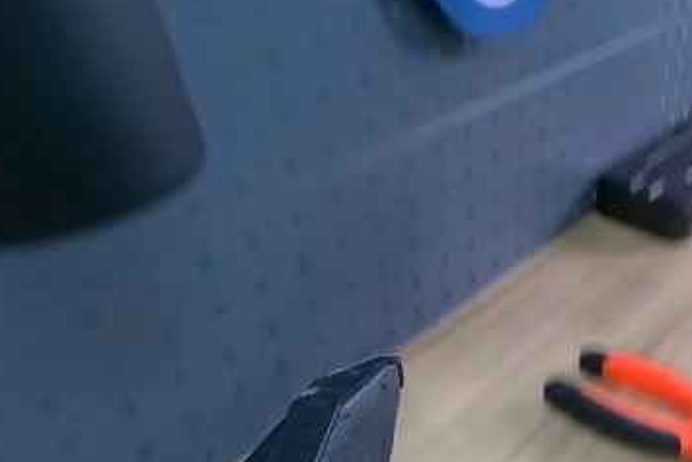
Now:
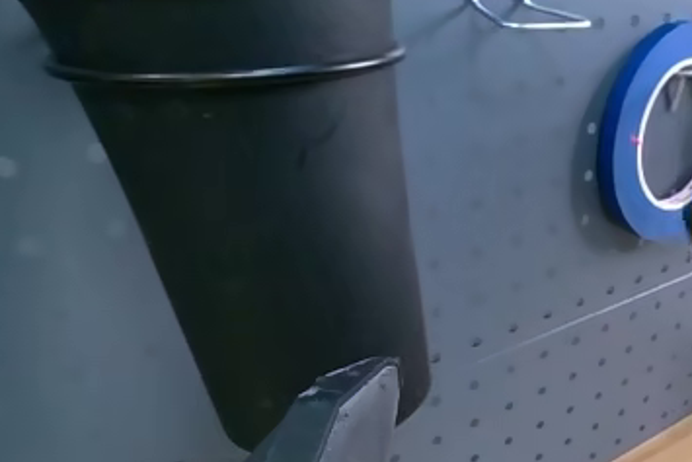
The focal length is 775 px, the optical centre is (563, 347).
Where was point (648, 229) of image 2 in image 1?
[471, 26]
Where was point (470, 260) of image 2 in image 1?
[261, 63]
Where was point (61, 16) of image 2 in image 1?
out of view
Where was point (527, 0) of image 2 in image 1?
out of view
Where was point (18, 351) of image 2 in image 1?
out of view
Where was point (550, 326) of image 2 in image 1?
[374, 147]
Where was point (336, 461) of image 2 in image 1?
on the gripper
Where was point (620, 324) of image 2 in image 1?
[455, 145]
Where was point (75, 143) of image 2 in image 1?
out of view
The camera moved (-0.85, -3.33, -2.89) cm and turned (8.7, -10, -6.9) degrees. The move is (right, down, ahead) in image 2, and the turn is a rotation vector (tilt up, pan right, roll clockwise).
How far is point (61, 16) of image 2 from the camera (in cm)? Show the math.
Same point in image 1: out of view, so can't triangulate
Estimated depth ≈ 16.0 cm
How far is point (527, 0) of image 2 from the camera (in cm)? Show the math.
Same point in image 1: out of view, so can't triangulate
Estimated depth ≈ 32.4 cm
